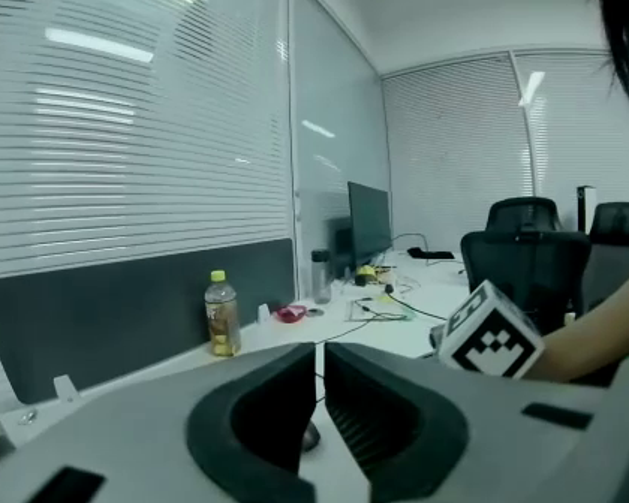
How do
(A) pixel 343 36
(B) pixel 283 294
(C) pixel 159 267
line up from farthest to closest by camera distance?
1. (A) pixel 343 36
2. (B) pixel 283 294
3. (C) pixel 159 267

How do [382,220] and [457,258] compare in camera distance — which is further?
[457,258]

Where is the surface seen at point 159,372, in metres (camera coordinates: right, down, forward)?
(-0.340, 0.275, 0.419)

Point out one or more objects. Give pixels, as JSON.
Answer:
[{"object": "mouse", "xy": [309, 437]}]

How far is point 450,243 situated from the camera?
1.712 metres

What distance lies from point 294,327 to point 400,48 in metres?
2.418

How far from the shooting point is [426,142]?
1667 mm

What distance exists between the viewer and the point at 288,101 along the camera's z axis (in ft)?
2.562

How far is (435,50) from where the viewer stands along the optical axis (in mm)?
1376

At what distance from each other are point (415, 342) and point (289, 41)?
1.222m

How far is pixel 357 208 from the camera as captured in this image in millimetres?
967

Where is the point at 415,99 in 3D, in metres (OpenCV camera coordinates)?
(0.903, -1.328, 1.625)

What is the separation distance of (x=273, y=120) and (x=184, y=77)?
1.133ft

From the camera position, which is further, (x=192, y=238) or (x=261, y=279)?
(x=261, y=279)

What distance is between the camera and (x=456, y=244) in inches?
66.43

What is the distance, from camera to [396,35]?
149.8cm

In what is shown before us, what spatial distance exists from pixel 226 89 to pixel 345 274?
0.959 m

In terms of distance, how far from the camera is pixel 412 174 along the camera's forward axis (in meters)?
1.784
